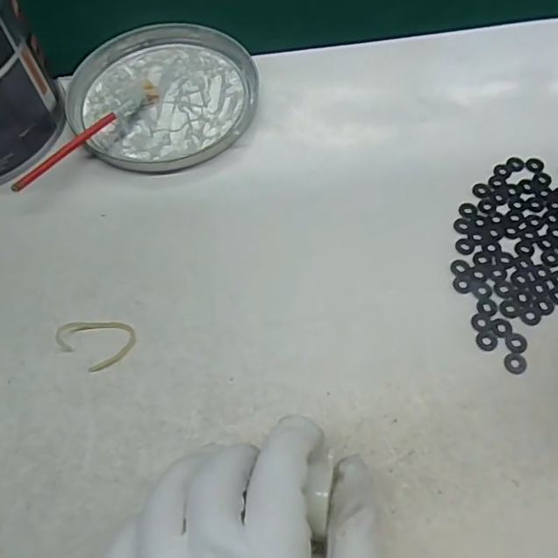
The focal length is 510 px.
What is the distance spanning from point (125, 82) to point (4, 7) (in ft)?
0.308

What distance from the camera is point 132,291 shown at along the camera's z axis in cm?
29.0

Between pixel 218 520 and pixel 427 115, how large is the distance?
27.5 centimetres

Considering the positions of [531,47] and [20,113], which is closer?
[20,113]

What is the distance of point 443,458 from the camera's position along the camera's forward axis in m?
0.240

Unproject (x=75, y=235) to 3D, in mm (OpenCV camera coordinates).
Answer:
(-123, -26, 312)

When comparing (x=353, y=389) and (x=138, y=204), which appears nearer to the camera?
(x=353, y=389)

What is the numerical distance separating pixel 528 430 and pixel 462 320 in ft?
0.201

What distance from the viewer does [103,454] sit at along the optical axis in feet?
0.813

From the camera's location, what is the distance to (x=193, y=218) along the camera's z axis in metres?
0.311

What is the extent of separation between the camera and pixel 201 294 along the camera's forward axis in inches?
11.27

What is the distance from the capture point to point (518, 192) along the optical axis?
31.1 cm

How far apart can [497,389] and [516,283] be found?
0.207ft

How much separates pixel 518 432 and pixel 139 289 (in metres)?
0.208

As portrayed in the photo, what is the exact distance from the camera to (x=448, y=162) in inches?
12.74

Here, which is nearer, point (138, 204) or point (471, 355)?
point (471, 355)

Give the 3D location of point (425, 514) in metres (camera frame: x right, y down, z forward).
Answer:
(0.065, 0.104, 0.228)

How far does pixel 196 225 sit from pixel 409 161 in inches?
5.50

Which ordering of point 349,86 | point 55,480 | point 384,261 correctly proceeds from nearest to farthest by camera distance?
point 55,480 < point 384,261 < point 349,86

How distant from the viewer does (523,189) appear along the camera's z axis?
312 millimetres

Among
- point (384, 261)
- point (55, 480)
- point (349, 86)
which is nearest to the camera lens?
point (55, 480)

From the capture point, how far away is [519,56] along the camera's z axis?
359mm

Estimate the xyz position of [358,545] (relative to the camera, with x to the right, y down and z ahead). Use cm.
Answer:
(3.1, 10.3, 20.0)
